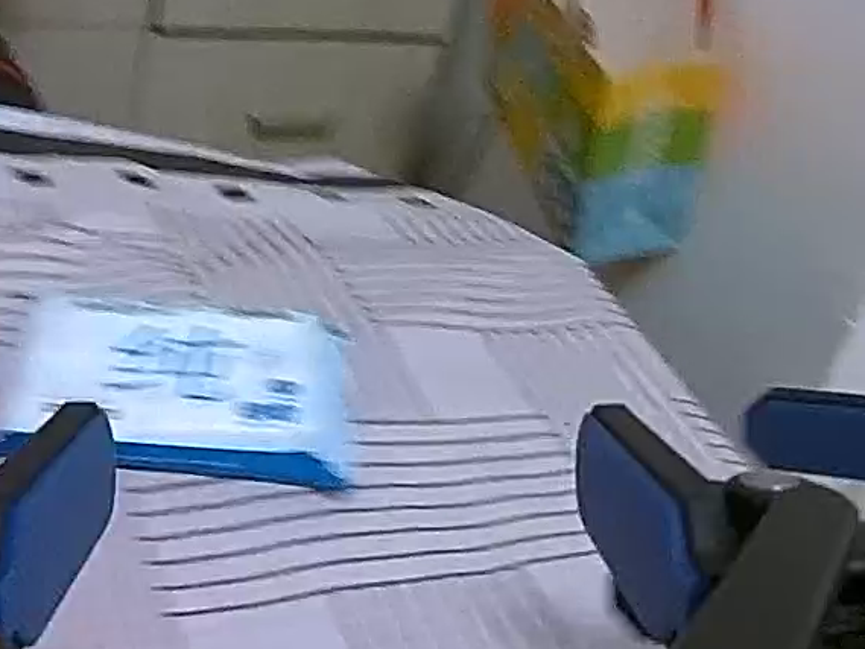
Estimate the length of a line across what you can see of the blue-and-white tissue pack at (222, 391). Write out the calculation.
Physical size: about 11.9 cm
Edge pixels: (12, 368), (347, 405)
Apparent size = sqrt((347 - 12)^2 + (405 - 368)^2) = 337 px
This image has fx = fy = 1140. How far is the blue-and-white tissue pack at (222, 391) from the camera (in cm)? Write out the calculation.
Distance = focal length * physical size / apparent size = 1140 * 11.9 / 337 = 40.3 cm
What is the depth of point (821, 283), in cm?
76.8
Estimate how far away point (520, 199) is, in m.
1.142
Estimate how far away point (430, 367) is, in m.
0.471
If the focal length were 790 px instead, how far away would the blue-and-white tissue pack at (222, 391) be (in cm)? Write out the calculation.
Distance = focal length * physical size / apparent size = 790 * 11.9 / 337 = 27.9 cm
